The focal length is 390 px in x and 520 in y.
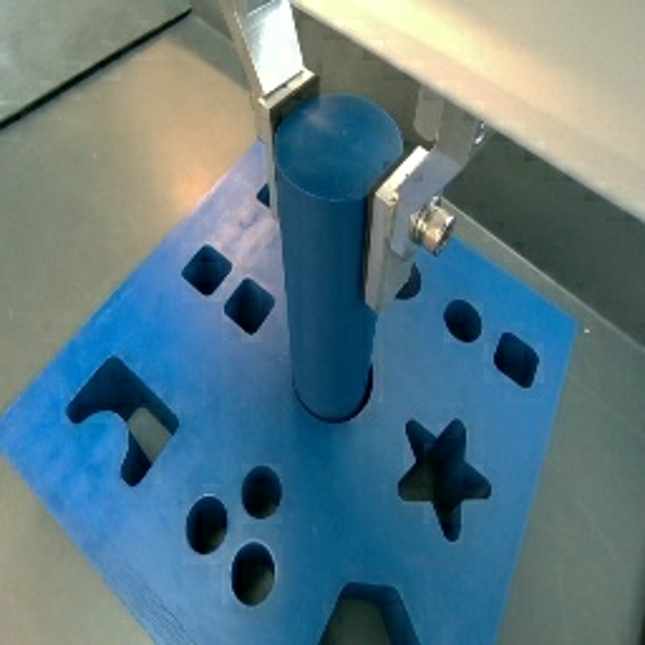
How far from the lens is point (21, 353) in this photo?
254mm

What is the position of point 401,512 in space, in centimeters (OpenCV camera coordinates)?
(4.0, 6.6, 18.1)

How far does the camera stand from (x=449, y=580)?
6.69 inches

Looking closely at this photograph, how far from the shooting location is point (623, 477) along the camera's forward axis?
9.66 inches

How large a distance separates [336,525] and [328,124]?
127 millimetres

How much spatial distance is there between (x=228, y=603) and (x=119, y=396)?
0.367 ft

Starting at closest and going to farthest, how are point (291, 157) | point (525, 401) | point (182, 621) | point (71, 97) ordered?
point (291, 157)
point (182, 621)
point (525, 401)
point (71, 97)

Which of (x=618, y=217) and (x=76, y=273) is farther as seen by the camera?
(x=76, y=273)

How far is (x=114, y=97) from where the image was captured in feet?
1.210

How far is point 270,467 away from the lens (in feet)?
0.609

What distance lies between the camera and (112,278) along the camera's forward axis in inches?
11.14

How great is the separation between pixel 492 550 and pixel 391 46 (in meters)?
0.166

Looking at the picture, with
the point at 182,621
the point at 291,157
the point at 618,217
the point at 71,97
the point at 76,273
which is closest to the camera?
the point at 291,157

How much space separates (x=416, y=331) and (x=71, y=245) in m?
0.255

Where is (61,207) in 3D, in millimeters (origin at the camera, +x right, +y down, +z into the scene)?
(-200, -68, 308)

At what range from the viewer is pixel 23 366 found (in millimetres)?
251

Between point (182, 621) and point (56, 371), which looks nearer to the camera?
point (182, 621)

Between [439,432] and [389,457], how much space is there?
2.9cm

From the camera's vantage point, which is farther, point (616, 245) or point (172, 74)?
point (172, 74)

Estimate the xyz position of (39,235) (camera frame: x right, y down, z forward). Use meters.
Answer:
(-0.209, -0.049, 0.295)

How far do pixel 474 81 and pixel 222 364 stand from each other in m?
0.161

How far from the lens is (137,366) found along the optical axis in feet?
0.665

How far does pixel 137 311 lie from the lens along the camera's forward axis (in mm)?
217
